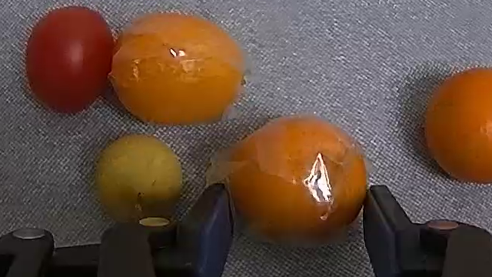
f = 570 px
Q: Is the plastic-wrapped orange at (x=297, y=178) wider than 1.6 centimeters in width?
A: No
B: Yes
A: B: Yes
Q: The bare orange at (x=480, y=123): which way does the plastic-wrapped orange at (x=297, y=178) have to move to get there, right or left?
A: left
B: right
A: B: right
Q: To bring the small yellow fruit at (x=139, y=175) to the plastic-wrapped orange at (x=297, y=178), should the robot move it toward the left or the right side of the image?
A: right
B: left
A: A: right
Q: in the picture, is the small yellow fruit at (x=139, y=175) down or up relative to the bare orange at (x=480, y=123)?
A: up
B: down
A: B: down
